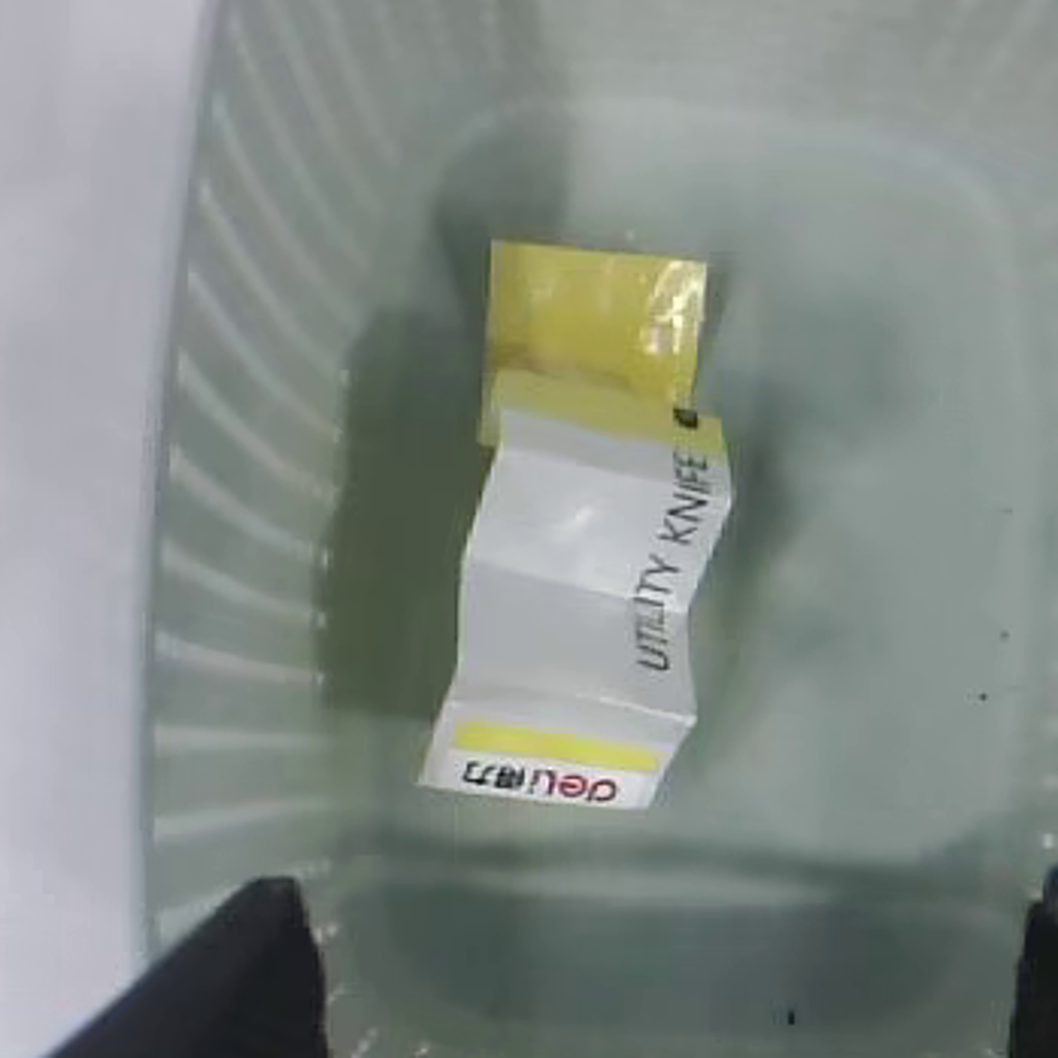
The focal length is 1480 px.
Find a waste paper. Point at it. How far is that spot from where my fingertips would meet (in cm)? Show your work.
Where the fingertips would meet: pixel (665, 915), depth ≈ 12.1 cm
Waste paper: pixel (580, 601), depth ≈ 22.8 cm
Ahead = object depth − fingertip depth = 22.8 − 12.1 = 10.7 cm
Right of the fingertips ≈ -1.4 cm
Down from the fingertips ≈ -2.6 cm
Total distance = √(ahead² + right² + down²) = √(10.7² + (-1.4)² + (-2.6)²) = 11.1 cm
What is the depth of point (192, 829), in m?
0.193
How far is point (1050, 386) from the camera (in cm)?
27.5
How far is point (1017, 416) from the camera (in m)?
0.277
